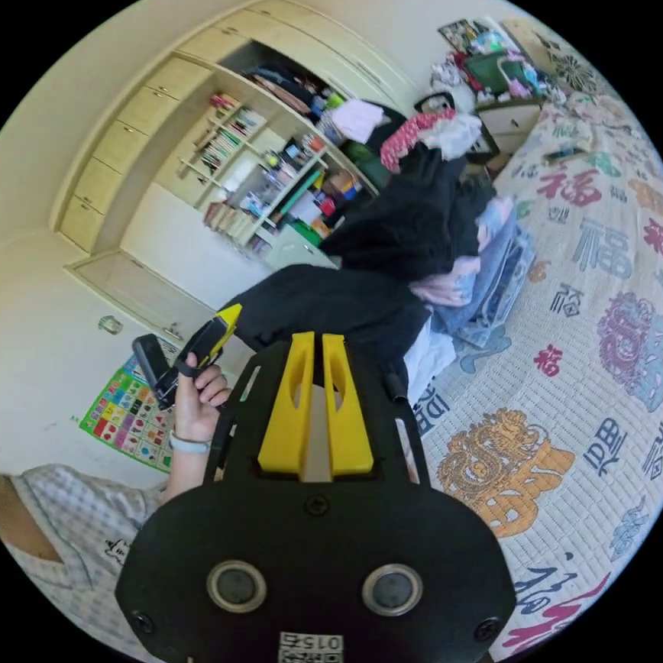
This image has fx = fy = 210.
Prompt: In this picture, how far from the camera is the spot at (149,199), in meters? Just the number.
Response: 1.53

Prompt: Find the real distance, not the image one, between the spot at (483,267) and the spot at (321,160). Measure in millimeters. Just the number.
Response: 1786

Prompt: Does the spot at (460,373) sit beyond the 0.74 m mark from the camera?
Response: no

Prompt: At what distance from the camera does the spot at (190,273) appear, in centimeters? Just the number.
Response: 203

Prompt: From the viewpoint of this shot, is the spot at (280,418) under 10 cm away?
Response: yes

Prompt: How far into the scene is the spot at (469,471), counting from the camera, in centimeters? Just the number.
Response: 24

